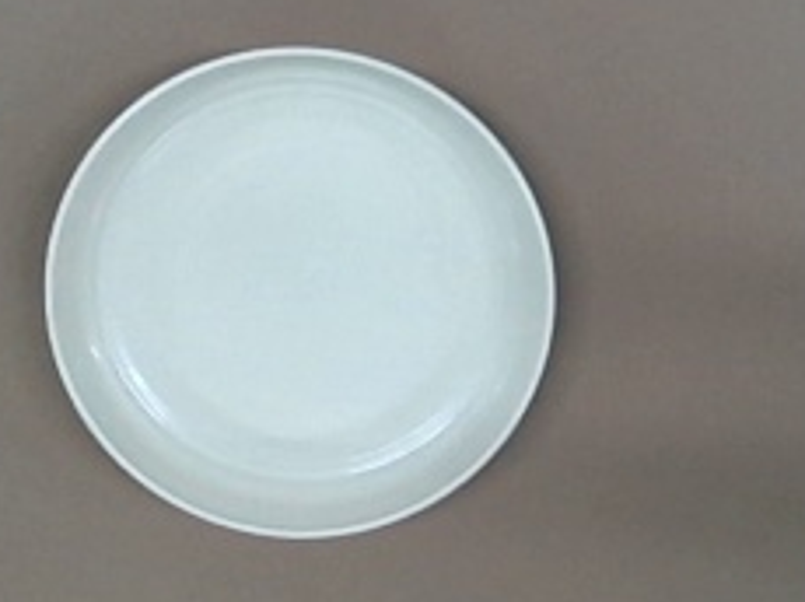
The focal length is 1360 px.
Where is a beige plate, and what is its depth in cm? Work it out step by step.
Pixel: (306, 295)
Edge pixels: (47, 294), (554, 294)
Apparent span = 554 − 47 = 507 px
Physical span ≈ 19.8 cm
Distance from the camera = focal length × physical span ÷ apparent span = 1360 × 19.8 ÷ 507 = 53.1 cm
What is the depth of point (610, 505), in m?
0.572
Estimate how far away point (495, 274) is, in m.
0.537
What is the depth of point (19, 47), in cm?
52.8
